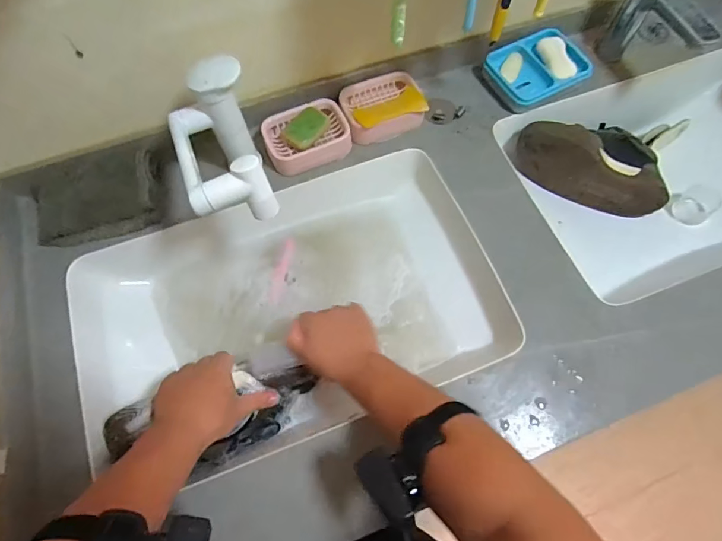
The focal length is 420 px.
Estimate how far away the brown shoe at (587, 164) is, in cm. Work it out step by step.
Edges: (507, 145), (669, 198)
True size across the line of sight ~ 29.4 cm
Size in the image = sqrt((669 - 507)**2 + (198 - 145)**2) = 170 px
Depth = focal length * true size / size in the image = 420 * 29.4 / 170 = 72.6 cm
